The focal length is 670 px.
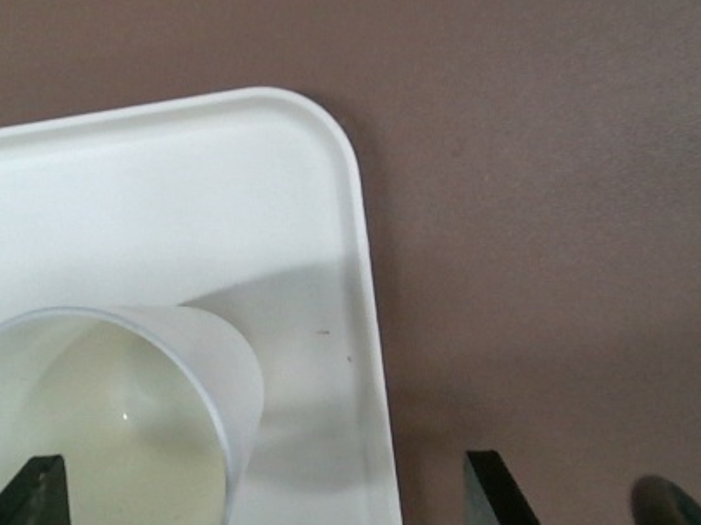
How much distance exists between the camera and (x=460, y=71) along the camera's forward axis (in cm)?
22.3

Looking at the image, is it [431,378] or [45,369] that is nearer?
[45,369]

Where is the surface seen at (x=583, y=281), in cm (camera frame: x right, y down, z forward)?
(7.5, 0.6, 22.3)

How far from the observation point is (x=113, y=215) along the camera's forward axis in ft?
0.770

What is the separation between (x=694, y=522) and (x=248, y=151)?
0.163m

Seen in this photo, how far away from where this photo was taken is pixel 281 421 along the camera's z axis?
231mm

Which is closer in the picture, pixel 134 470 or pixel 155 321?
pixel 155 321

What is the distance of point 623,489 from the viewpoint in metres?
0.225

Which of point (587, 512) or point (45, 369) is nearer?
point (45, 369)

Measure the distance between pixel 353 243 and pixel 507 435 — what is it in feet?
0.266

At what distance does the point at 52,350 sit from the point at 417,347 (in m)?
0.116

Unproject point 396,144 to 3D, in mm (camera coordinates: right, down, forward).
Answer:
(15, -40, 226)

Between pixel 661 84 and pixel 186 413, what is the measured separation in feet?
0.627

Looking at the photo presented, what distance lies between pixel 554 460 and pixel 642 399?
3.4cm

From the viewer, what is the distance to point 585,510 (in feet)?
0.743

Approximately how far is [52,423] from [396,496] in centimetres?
11.1

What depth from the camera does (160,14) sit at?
0.231 m

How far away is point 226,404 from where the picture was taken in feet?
0.562

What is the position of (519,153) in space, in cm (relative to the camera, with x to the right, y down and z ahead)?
(5.5, -3.6, 22.2)

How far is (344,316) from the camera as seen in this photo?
8.85 inches

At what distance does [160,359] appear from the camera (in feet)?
0.755
